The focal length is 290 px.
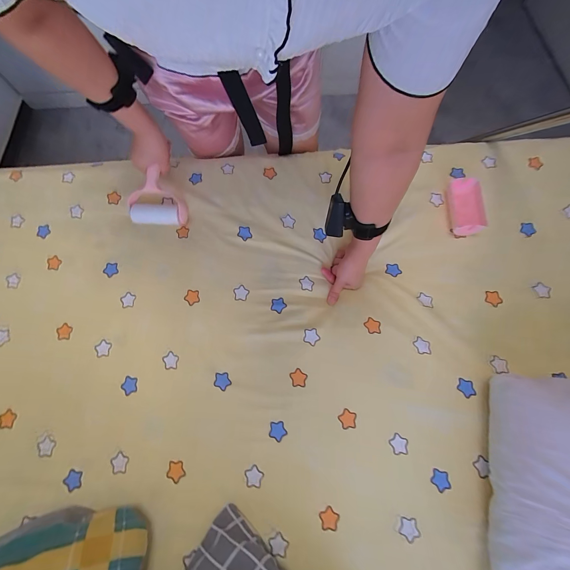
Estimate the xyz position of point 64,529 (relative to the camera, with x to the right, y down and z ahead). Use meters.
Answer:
(-0.302, 0.334, 0.392)

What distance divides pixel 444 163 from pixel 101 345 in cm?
85.7

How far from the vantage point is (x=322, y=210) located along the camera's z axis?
2.019ft

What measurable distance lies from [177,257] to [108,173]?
30.3 centimetres

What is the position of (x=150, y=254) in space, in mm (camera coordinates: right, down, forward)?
(-281, -64, 598)

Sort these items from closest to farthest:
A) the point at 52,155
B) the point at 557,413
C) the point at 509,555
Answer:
the point at 509,555 → the point at 557,413 → the point at 52,155

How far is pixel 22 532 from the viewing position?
0.399 metres

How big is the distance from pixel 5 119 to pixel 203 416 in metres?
1.734

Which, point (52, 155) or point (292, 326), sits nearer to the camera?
point (292, 326)

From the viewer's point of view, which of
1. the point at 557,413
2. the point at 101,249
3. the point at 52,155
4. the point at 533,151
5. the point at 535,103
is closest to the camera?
the point at 557,413

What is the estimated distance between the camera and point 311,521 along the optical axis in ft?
1.479

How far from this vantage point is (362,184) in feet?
1.369

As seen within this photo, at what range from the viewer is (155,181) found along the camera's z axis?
588 mm

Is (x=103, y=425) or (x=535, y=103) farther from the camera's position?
(x=535, y=103)

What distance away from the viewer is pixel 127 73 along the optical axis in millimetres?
448

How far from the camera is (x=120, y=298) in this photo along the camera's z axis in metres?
0.569

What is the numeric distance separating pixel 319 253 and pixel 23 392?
2.006ft

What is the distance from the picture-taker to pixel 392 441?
0.481m

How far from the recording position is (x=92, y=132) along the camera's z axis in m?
1.442

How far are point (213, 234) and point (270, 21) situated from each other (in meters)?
0.419

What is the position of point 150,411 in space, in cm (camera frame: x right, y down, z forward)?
(-23.7, 22.2, 50.4)

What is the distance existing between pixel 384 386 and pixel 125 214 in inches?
24.42

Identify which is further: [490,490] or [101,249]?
[101,249]
